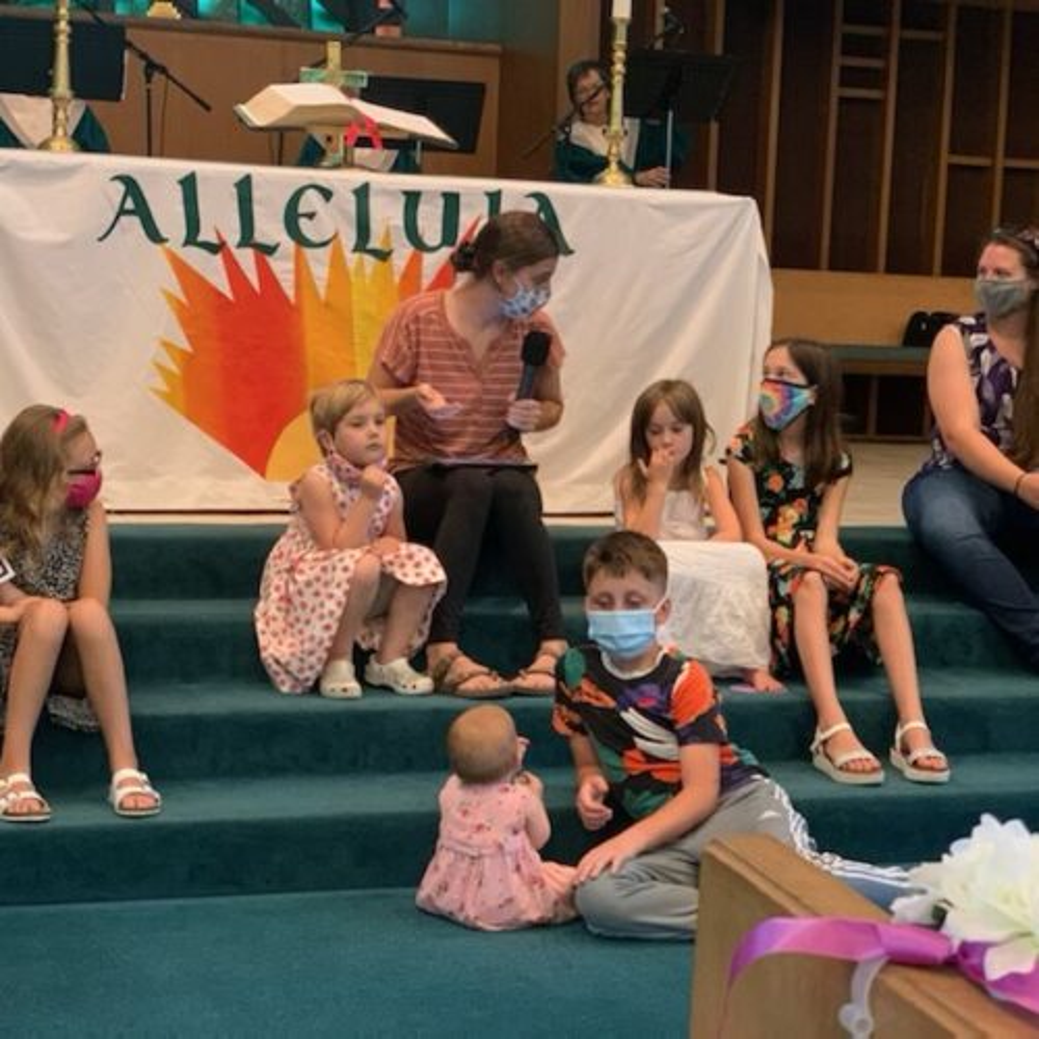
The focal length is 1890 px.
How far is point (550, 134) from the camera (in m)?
6.422
